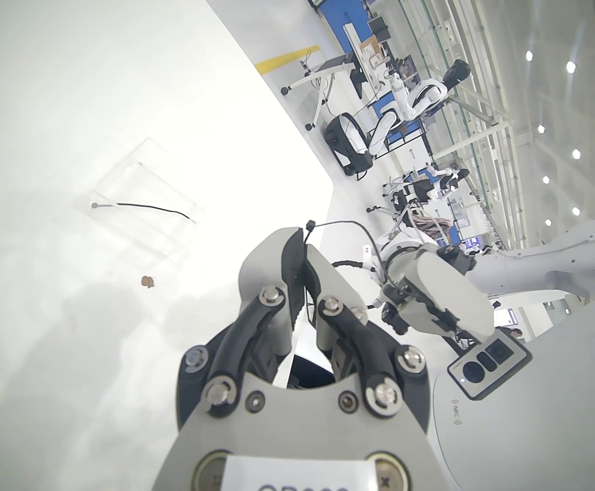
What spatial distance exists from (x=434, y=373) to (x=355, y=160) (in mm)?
2465

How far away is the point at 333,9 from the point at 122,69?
18.649ft

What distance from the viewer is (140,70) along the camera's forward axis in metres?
0.292

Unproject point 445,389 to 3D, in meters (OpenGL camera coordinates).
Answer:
(0.262, -0.265, -0.391)

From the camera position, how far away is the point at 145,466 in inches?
7.15

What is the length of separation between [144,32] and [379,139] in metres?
2.519

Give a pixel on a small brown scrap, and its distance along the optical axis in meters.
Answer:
(148, 280), 0.233 meters

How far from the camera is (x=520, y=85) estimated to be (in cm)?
383.3

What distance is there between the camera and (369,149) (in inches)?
100.03

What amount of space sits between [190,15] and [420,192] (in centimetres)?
372.5

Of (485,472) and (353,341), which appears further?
(485,472)

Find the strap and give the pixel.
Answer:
(310, 226)

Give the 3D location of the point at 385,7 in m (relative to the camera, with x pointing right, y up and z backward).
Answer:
(1.586, 4.591, -3.918)

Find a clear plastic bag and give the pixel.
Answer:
(154, 185)

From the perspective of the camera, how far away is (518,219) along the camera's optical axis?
4720mm

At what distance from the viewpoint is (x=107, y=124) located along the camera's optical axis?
0.242m

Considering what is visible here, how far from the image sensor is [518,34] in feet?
10.383

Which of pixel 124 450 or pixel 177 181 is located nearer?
pixel 124 450

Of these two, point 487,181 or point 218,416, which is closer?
point 218,416

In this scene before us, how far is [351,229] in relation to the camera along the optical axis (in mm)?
2556
